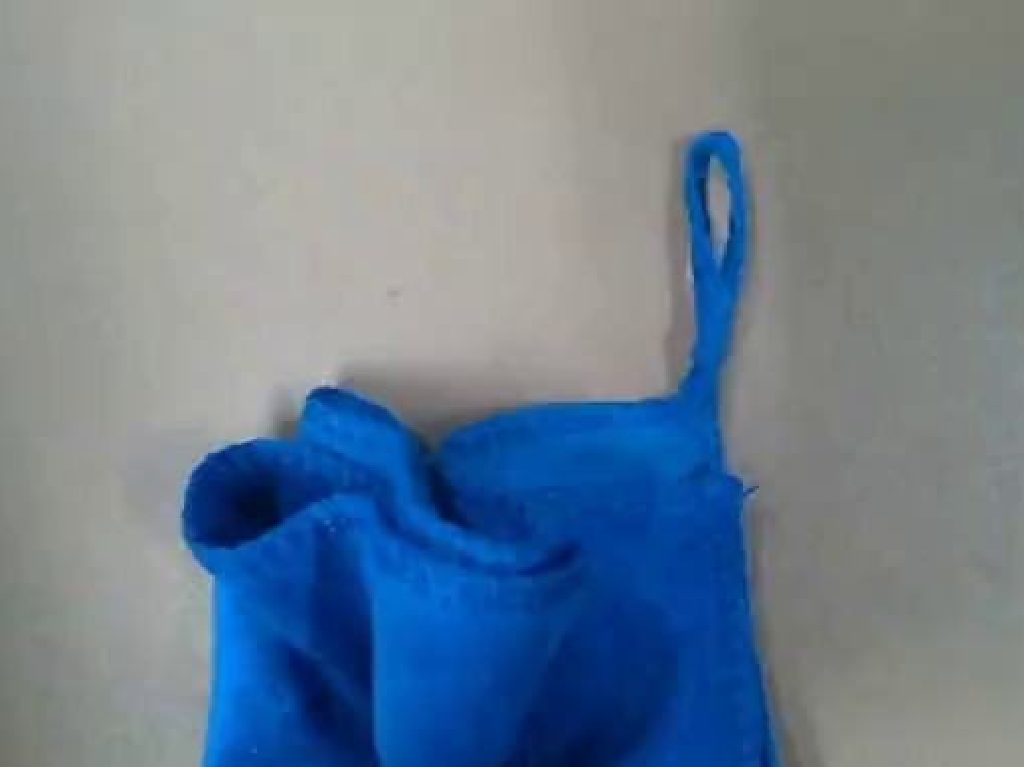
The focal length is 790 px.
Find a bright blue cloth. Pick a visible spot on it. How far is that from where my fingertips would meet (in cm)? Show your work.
Where the fingertips would meet: at (443, 763), depth ≈ 15.6 cm
Bright blue cloth: at (513, 606), depth ≈ 13.0 cm
Ahead = object depth − fingertip depth = 13.0 − 15.6 = -2.6 cm
Right of the fingertips ≈ 1.3 cm
Down from the fingertips ≈ -3.5 cm
Total distance = √(ahead² + right² + down²) = √((-2.6)² + 1.3² + (-3.5)²) = 4.5 cm
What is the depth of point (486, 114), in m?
0.140
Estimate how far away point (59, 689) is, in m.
0.163
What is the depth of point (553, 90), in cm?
13.9
